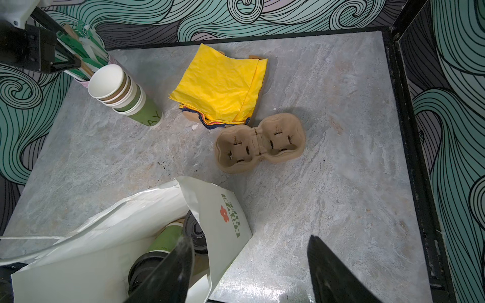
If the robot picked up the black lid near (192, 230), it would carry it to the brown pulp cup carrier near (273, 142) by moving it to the right in the frame.
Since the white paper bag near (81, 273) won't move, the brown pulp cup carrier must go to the left in the image to meet it.
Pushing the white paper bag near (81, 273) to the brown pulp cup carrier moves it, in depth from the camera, farther
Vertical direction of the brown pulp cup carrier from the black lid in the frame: up
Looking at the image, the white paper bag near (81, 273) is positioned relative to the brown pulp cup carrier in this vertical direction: down.
